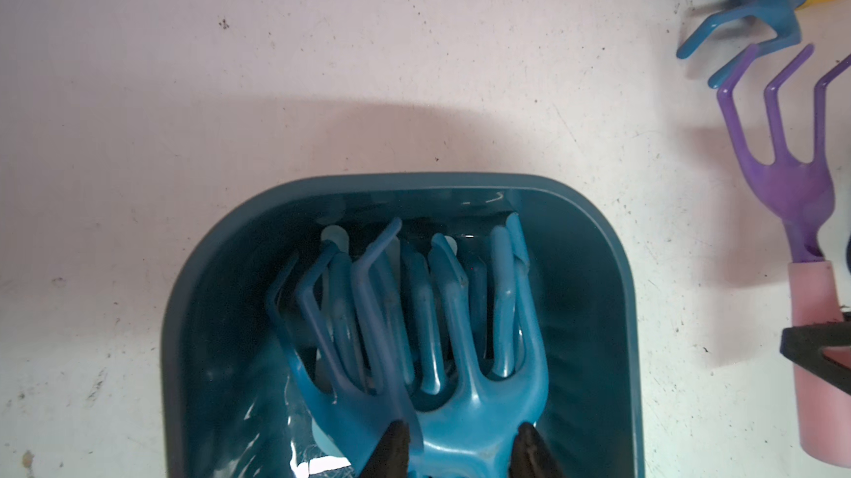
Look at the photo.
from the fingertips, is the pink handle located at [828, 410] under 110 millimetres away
nope
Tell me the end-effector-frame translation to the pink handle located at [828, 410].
right 206 millimetres, then down 67 millimetres, then forward 64 millimetres
